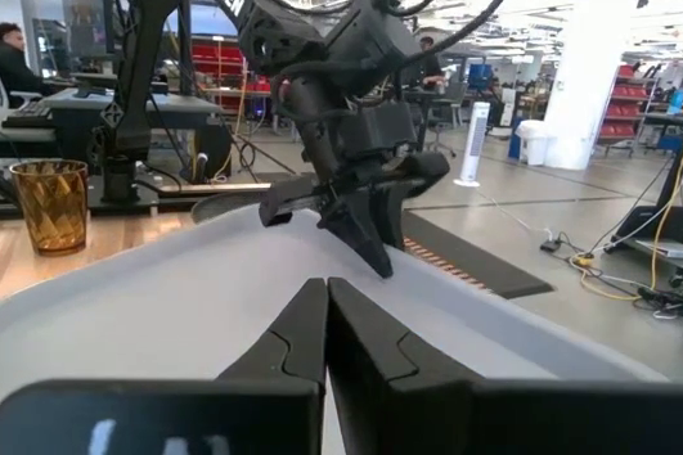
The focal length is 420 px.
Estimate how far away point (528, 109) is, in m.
5.164
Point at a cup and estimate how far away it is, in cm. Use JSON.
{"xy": [50, 180], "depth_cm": 50.7}
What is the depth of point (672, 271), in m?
2.628
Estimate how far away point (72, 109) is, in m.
1.018
